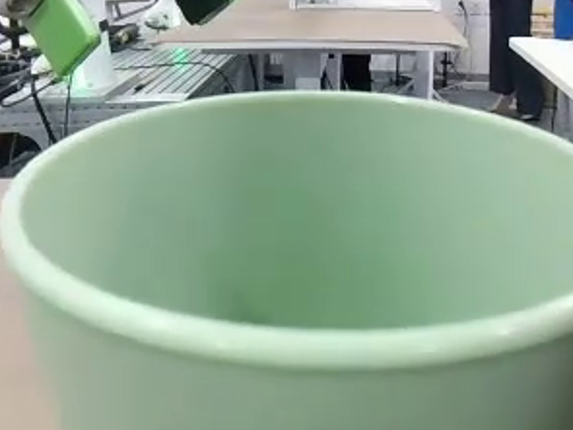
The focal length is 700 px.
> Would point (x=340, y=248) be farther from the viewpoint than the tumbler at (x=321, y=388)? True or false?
True.
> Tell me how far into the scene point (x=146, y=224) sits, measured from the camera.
About 11.4 centimeters.
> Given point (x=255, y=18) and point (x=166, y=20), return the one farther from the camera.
Point (x=166, y=20).
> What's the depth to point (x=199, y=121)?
About 11.9 centimeters.
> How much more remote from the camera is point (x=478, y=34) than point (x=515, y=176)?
About 394.3 centimeters.
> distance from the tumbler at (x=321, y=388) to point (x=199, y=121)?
About 7.2 centimeters.
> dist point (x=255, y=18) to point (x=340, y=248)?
About 152.3 centimeters.
